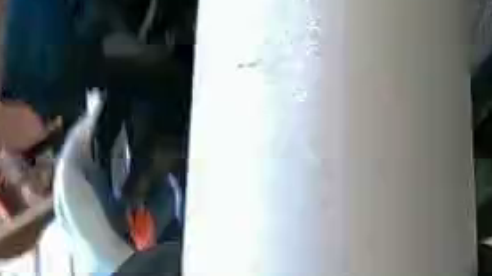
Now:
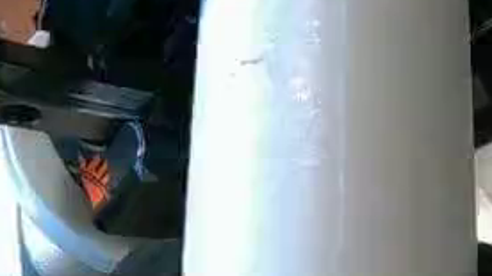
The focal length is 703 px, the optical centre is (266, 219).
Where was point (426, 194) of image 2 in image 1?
moved
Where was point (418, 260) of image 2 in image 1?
moved
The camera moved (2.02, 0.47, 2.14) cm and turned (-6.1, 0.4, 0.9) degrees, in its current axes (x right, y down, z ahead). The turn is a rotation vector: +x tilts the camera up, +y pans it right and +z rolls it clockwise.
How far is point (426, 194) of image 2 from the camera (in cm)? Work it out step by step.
Same point in image 1: it moved, so can't triangulate
Estimated depth: about 8.5 cm
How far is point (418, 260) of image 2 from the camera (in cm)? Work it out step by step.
Same point in image 1: it moved, so can't triangulate
Estimated depth: about 8.3 cm
